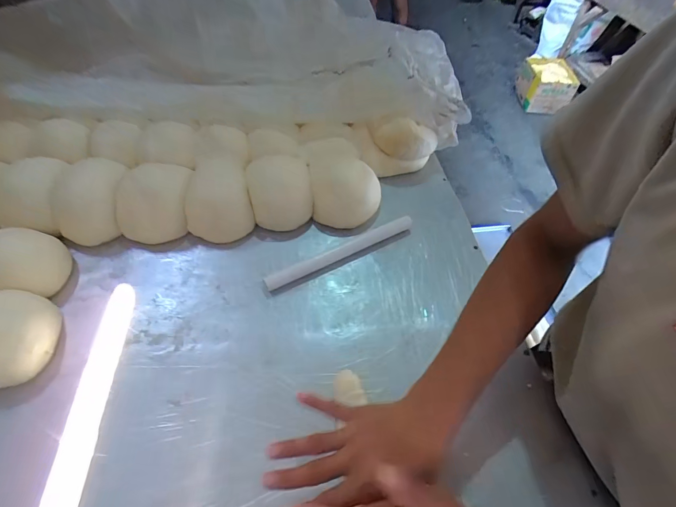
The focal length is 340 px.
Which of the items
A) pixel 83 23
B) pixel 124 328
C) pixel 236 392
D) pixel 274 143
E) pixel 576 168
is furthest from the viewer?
pixel 83 23

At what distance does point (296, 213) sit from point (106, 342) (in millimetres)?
320

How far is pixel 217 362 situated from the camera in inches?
17.08

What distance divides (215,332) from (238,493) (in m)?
0.189

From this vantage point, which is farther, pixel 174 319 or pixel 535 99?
pixel 535 99

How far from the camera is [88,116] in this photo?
589 mm

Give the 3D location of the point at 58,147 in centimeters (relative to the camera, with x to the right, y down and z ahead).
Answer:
(-47.4, -17.9, 57.6)

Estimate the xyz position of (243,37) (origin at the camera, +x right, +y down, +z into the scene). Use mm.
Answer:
(-205, -471, 742)

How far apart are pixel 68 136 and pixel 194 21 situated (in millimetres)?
376

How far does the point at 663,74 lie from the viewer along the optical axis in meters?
0.210

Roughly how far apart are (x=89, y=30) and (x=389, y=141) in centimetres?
67.6

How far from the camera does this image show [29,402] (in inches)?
16.00

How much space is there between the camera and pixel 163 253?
1.750ft

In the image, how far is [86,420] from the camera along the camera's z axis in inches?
15.49

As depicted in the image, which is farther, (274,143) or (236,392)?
(274,143)

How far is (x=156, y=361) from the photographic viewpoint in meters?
0.429

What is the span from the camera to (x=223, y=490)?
13.88 inches

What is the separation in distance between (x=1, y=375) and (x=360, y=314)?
442 millimetres

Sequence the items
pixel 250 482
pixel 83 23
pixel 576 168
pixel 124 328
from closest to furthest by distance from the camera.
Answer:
pixel 576 168, pixel 250 482, pixel 124 328, pixel 83 23

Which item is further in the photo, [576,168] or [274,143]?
[274,143]

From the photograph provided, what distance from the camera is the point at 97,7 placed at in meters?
0.655

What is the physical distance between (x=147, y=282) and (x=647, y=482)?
588 millimetres

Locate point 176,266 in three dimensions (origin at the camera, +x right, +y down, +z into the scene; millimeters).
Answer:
(-247, 19, 521)
